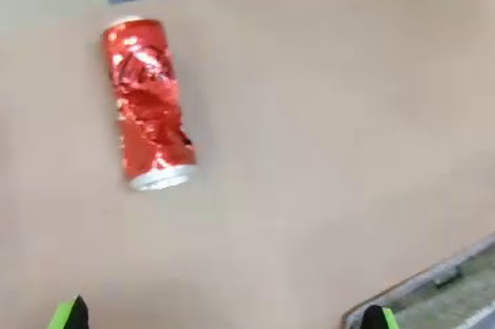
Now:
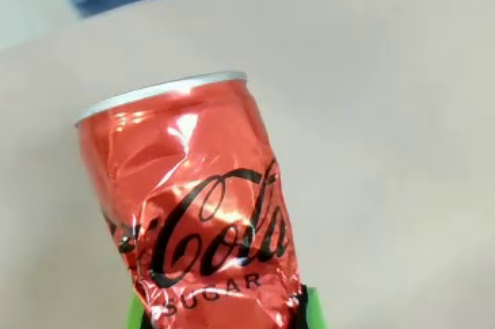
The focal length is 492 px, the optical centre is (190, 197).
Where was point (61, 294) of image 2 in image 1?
[122, 167]
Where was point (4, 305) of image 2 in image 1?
[80, 172]
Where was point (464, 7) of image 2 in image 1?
[420, 8]
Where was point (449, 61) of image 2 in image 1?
[406, 43]
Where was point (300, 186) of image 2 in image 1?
[294, 112]
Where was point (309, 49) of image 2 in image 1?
[304, 25]
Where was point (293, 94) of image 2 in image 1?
[291, 52]
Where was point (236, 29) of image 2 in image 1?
[255, 8]
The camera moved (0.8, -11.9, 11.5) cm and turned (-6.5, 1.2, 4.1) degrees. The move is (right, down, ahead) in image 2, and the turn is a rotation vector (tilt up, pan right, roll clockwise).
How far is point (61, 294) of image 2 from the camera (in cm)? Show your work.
Same point in image 1: (122, 167)
Lens distortion: small
With the camera's turn undone = (122, 167) rotated by (6.5, -1.2, -4.1) degrees = (106, 116)
Parallax in y = 116 - 294 = -178 px
Pixels from centre = 116 - 197 = -81 px
Depth = (focal length * move down - pixels from centre * move ahead) / parallax = (492 * (-11.9) - (-81) * 11.5) / (-178) = (-5854.8 - (-931.5)) / (-178) = -4923.3 / (-178) = 27.7 cm
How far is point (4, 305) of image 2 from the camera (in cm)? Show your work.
Same point in image 1: (80, 172)
Lens distortion: too large to triangulate
Depth: about 26.5 cm
